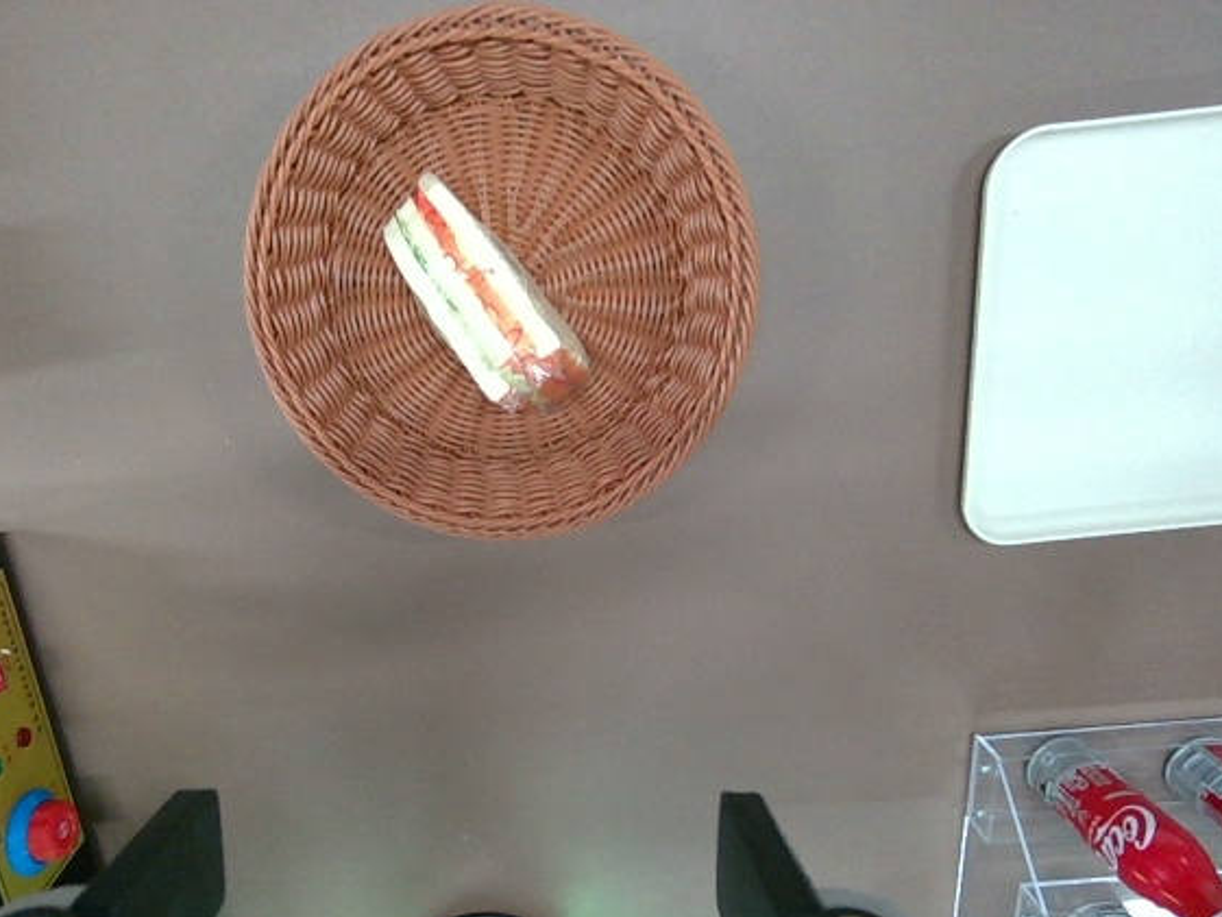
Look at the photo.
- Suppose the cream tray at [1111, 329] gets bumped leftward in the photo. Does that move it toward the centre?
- Yes.
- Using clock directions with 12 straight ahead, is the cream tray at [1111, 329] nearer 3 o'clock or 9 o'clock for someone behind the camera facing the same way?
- 3 o'clock.
